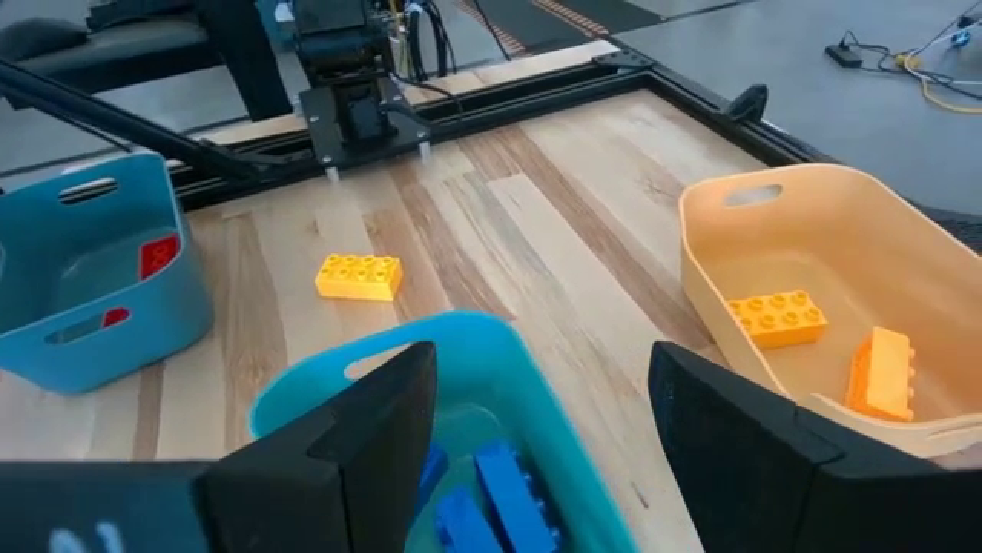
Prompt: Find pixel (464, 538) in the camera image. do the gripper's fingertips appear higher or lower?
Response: Higher.

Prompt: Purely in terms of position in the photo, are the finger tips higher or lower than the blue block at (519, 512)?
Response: Higher.

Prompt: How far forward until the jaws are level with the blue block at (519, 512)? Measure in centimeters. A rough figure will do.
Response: 10 centimeters.

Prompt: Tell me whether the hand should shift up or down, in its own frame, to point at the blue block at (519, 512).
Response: Down.

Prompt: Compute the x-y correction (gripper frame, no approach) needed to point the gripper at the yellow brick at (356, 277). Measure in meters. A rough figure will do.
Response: Left 0.13 meters; down 0.08 meters.

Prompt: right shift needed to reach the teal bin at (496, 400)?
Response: No.

